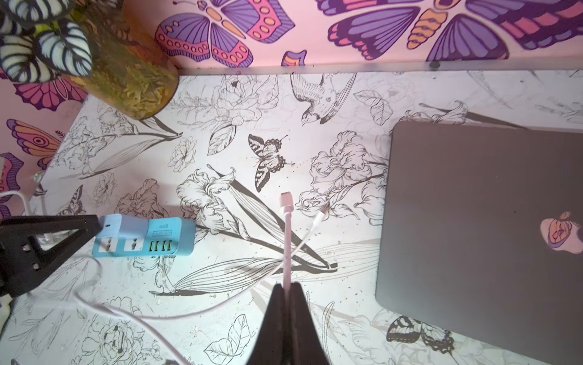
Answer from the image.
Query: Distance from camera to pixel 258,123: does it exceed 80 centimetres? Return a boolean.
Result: False
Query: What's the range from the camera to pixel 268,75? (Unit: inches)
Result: 14.9
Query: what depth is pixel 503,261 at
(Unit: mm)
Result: 201
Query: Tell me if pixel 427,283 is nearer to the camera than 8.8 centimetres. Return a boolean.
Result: False
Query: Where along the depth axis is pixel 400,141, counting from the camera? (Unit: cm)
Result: 26.5
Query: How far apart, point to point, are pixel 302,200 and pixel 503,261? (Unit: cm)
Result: 21.5
